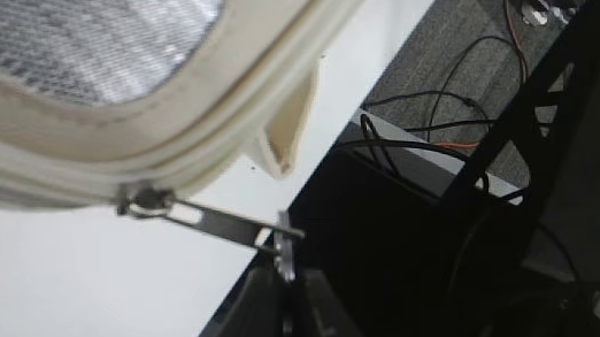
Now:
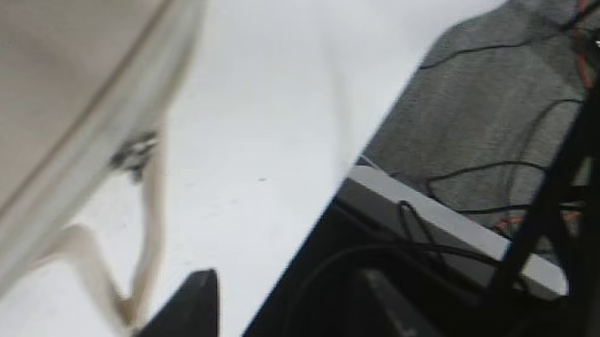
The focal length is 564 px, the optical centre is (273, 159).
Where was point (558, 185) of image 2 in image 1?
[533, 92]
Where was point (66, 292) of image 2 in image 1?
hidden
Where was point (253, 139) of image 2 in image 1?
hidden
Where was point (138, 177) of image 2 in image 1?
hidden
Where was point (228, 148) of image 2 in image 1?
hidden
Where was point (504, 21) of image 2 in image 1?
out of view
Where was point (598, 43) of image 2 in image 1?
out of view
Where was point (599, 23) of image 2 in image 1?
out of view
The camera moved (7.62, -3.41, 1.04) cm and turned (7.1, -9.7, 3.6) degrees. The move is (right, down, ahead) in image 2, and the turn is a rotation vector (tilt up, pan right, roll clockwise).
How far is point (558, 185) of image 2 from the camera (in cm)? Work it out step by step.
Same point in image 1: (533, 92)
Lens distortion: small
With the camera's turn undone = (533, 92) rotated by (-7.1, 9.7, -3.6) degrees = (654, 138)
Disparity in x = 654 - 558 = 96 px
Pixels from centre = 654 - 273 = 381 px
Depth = (focal length * move right - pixels from centre * move ahead) / disparity = (564 * 7.62 - 381 * 1.04) / 96 = (4297.68 - 396.24) / 96 = 3901.44 / 96 = 40.6 cm
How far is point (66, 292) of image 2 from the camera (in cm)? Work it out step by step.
Same point in image 1: hidden, so can't triangulate
Depth by eye ≈ 25.0 cm
